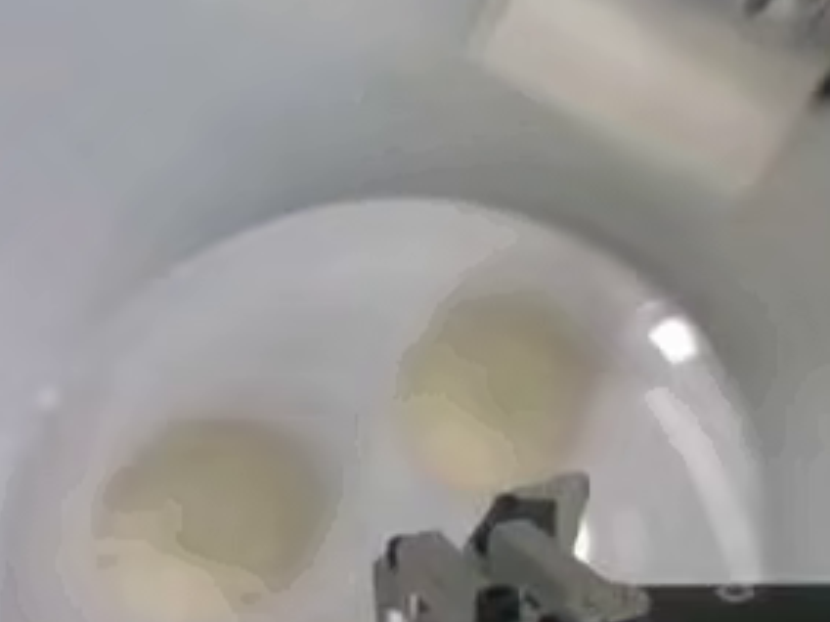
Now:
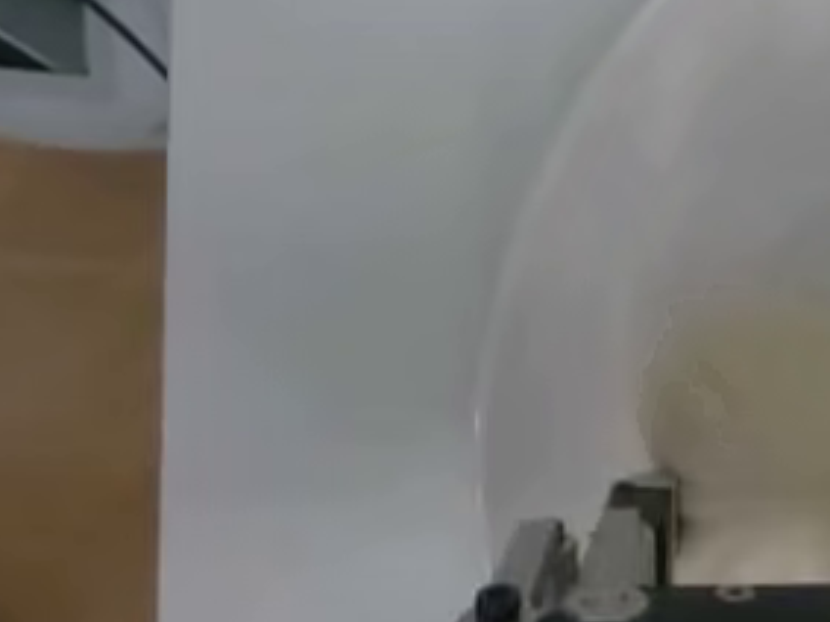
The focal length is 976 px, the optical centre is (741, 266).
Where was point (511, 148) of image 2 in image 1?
[108, 288]
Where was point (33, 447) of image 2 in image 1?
out of view
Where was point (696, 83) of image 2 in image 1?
[230, 291]
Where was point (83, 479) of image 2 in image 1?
out of view
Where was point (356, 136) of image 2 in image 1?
[7, 252]
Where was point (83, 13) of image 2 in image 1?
out of view
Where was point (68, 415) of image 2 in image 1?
out of view
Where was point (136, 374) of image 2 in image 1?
out of view
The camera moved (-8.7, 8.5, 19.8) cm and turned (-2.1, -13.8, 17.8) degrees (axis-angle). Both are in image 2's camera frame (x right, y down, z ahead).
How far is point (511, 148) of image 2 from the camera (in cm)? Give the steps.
In image 1: (108, 288)
Lens distortion: small
With the camera's turn undone = (108, 288) rotated by (2.1, 13.8, -17.8) degrees = (426, 389)
Shift in y = 389 − 148 = 241 px
Pixels from centre = 389 − 266 = 123 px
Depth = (focal length × move down − pixels from centre × move ahead) ÷ shift = (976 × 8.5 − 123 × 19.8) ÷ 241 = (8296 − 2435.4) ÷ 241 = 5860.6 ÷ 241 = 24.3 cm
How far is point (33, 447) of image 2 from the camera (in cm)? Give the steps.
In image 1: out of view, so can't triangulate
Depth by eye ≈ 100.2 cm
